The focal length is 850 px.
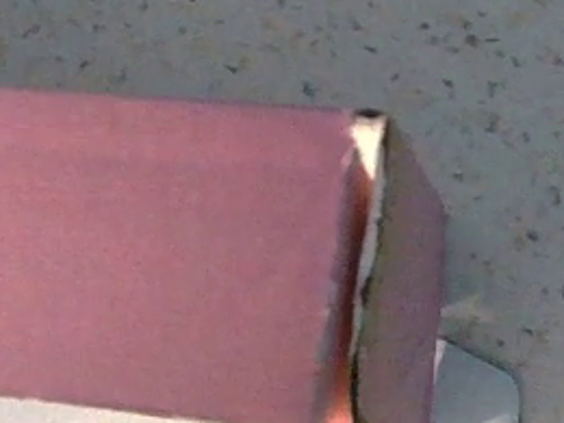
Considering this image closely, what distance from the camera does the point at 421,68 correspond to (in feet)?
0.660

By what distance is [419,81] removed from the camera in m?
0.201

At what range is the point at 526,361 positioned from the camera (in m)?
0.190

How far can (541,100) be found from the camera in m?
0.194

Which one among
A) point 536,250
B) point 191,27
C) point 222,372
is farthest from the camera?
point 191,27

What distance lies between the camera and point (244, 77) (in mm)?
211

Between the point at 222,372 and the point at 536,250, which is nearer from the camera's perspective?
the point at 222,372

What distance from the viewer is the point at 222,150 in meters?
0.073

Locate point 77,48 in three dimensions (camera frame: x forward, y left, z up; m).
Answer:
(0.221, 0.052, 0.041)

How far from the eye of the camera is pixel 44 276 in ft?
0.243

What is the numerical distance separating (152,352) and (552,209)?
142 millimetres

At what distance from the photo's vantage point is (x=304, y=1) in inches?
8.23

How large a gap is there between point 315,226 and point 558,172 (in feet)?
0.448

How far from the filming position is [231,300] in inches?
2.78

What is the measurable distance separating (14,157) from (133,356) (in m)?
0.021

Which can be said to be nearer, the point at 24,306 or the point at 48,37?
the point at 24,306

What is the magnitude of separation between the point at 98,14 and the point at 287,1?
0.160 feet

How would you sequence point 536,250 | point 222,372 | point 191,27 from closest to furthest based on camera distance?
1. point 222,372
2. point 536,250
3. point 191,27

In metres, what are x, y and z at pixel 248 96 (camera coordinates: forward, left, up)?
(0.210, 0.008, 0.028)

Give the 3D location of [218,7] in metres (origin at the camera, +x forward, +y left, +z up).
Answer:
(0.214, 0.016, 0.051)

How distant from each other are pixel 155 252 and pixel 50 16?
0.167 m

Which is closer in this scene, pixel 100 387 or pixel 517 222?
pixel 100 387

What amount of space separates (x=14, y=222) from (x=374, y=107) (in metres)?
0.141
